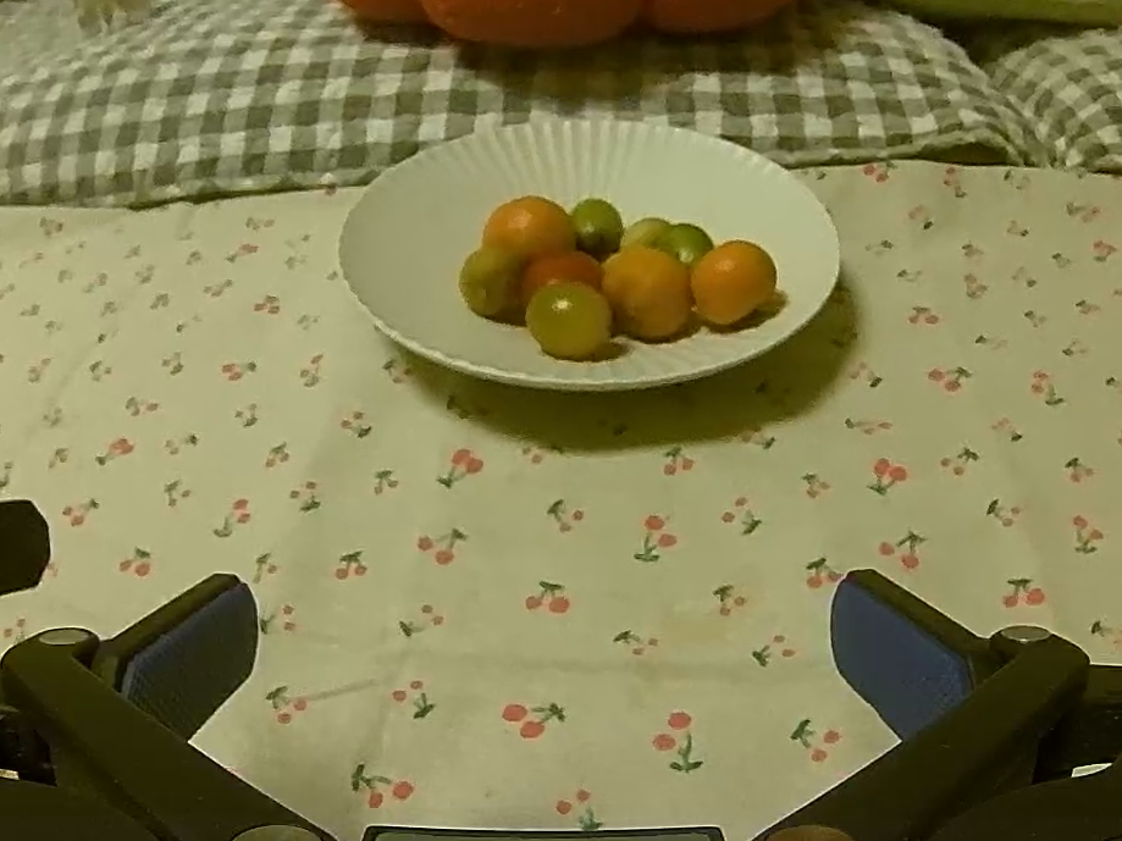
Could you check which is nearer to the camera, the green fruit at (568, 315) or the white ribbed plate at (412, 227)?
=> the green fruit
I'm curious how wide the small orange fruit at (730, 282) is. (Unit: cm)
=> Looks like 3.4 cm.
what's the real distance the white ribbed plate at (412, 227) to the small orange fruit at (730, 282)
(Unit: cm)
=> The distance is about 14.9 cm.
